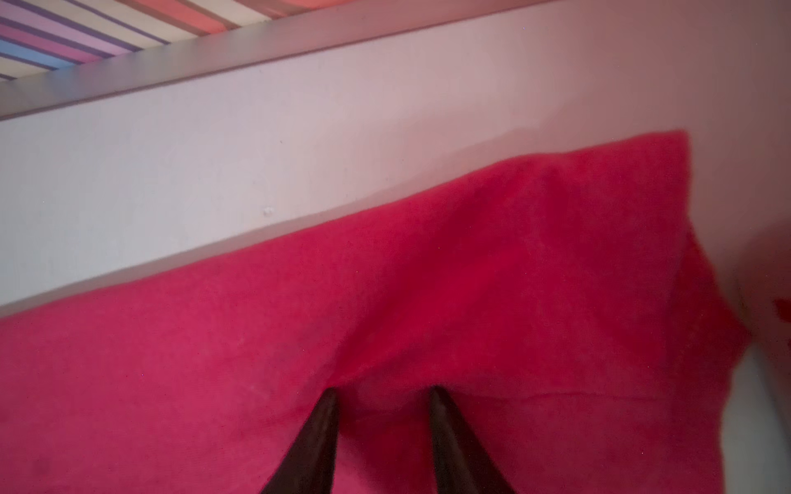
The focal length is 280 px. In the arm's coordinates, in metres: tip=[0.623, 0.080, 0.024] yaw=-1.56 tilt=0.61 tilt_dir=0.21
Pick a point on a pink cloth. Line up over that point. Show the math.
Pink cloth: pixel (525, 287)
Going straight down, the gripper lands at: (382, 401)
Gap right in the image ≈ 0.049 m
Gap up in the image ≈ 0.035 m
Image right, in the arm's axes = (cos(yaw), sin(yaw)) = (cos(-1.56), sin(-1.56)) = (0.011, -1.000)
Image up, in the arm's axes = (-sin(yaw), cos(yaw)) = (1.000, 0.011)
Move = gap right * image right + gap up * image up = 0.049 * (0.011, -1.000) + 0.035 * (1.000, 0.011) = (0.036, -0.049) m
Goal = tip + move = (0.623, 0.080) + (0.036, -0.049) = (0.659, 0.031) m
Distance to move = sqrt(0.036^2 + (-0.049)^2) = 0.061 m
Lined up before moving (within 0.02 m)? 0.061 >= 0.02, so no
